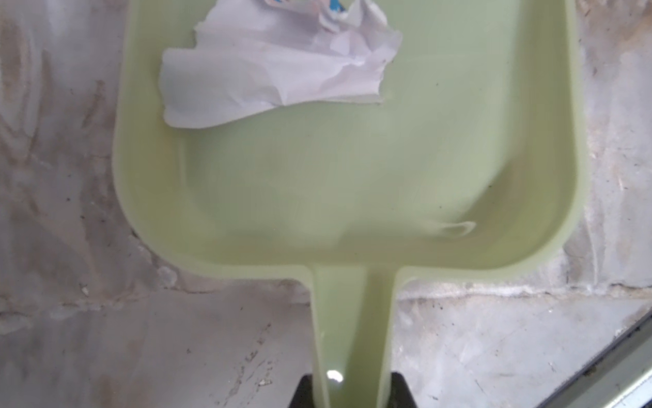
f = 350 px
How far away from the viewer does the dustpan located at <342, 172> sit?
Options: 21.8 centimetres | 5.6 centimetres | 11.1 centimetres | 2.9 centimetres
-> 11.1 centimetres
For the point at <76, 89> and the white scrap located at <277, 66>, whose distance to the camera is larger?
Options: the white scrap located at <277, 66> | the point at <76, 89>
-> the point at <76, 89>
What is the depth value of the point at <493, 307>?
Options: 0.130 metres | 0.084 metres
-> 0.130 metres
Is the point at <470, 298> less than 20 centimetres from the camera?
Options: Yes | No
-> Yes
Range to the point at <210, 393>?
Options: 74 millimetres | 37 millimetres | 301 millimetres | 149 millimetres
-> 149 millimetres
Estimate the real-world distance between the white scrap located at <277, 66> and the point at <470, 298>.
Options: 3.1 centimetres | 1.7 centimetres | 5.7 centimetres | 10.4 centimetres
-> 10.4 centimetres
